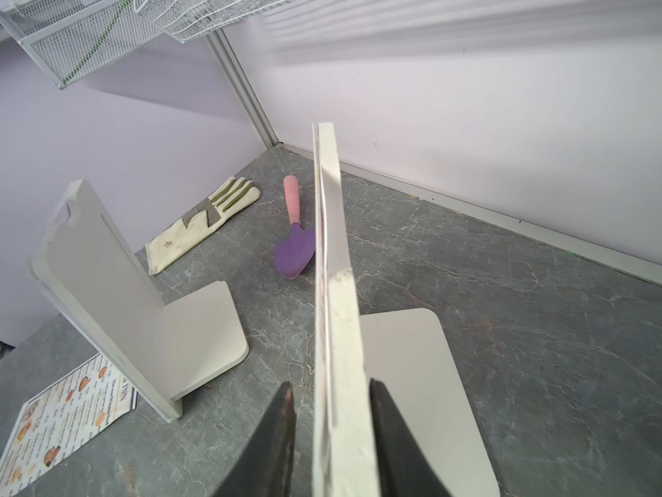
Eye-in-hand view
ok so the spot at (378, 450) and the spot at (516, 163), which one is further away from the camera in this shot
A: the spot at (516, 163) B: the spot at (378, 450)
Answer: A
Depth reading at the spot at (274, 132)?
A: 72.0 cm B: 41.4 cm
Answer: A
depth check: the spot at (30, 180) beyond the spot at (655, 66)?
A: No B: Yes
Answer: B
